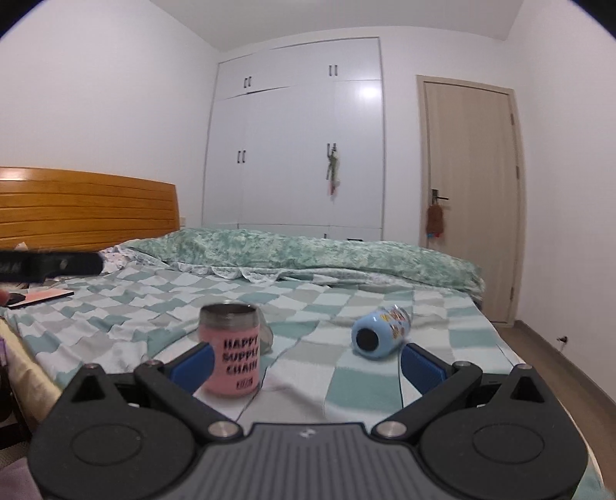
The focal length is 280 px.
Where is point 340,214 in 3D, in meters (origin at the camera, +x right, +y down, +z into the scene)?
(0.250, -0.502, 2.219)

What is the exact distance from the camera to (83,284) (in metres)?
0.865

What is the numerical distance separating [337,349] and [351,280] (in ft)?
1.770

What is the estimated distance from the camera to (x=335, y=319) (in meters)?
0.667

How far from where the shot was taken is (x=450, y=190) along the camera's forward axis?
1.936m

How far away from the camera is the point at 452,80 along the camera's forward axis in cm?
175.5

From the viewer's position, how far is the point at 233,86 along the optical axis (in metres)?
2.344

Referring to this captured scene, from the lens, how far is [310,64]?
2.091m

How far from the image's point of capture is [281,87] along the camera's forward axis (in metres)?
2.207

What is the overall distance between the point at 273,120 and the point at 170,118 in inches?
36.44

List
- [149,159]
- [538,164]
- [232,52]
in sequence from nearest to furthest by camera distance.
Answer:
[538,164] < [149,159] < [232,52]

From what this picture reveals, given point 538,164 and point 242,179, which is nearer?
point 538,164

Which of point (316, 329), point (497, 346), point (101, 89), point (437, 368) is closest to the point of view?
point (437, 368)

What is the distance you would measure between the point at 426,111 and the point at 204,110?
207.1 cm

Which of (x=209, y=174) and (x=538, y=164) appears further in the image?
(x=209, y=174)

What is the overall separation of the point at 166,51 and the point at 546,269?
137.15 inches

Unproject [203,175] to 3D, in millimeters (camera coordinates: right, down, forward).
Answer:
(-1026, -1004, 2549)

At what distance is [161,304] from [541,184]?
2.390 m

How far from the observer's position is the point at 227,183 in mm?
2492

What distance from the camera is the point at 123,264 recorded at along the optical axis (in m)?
1.207

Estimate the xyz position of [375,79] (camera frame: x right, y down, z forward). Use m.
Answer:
(0.567, -1.685, 1.960)

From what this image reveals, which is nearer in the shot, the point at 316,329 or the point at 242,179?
the point at 316,329

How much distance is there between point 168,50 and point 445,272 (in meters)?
2.740
